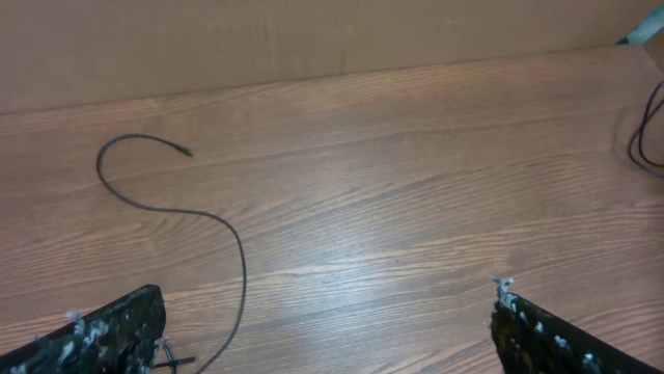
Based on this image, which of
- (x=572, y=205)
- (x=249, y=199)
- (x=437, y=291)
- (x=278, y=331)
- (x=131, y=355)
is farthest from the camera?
(x=572, y=205)

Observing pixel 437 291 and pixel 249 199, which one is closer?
pixel 437 291

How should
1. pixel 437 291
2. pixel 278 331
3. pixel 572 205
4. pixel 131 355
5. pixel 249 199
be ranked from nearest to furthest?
pixel 131 355 → pixel 278 331 → pixel 437 291 → pixel 249 199 → pixel 572 205

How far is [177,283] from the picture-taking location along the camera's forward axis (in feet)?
1.72

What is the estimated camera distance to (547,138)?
0.68 meters

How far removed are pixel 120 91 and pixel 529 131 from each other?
0.81 metres

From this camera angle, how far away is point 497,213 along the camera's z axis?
1.994ft

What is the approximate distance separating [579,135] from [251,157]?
26.19 inches

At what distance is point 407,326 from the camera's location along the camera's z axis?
0.52 metres

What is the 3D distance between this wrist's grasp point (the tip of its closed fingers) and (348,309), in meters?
0.46

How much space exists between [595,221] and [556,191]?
83 mm

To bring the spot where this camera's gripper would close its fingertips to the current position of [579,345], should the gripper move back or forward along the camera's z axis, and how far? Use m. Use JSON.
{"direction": "back", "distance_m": 0.030}

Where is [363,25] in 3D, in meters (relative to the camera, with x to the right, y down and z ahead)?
(0.054, -0.292, 0.606)

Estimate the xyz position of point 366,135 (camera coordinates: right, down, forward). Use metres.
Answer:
(0.064, -0.101, 0.654)

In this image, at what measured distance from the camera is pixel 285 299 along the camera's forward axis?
20.64 inches

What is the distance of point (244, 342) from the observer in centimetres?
49.6

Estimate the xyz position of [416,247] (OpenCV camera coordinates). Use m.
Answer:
(0.141, 0.102, 0.573)

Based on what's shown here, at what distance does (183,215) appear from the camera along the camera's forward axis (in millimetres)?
566

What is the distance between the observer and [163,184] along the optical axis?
58.5 centimetres

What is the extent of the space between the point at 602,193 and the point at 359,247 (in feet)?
1.59

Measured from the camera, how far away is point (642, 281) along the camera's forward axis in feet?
1.89

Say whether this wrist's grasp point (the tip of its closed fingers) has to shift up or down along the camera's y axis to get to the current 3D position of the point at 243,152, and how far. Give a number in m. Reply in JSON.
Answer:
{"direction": "up", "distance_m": 0.099}

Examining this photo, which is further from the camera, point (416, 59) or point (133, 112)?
point (416, 59)

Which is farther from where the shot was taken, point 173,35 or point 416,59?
point 416,59

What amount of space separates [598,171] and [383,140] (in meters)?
0.43

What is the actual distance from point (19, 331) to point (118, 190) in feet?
0.78

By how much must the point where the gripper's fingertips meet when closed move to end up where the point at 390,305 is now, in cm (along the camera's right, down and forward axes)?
(9.1, 15.3, 43.7)
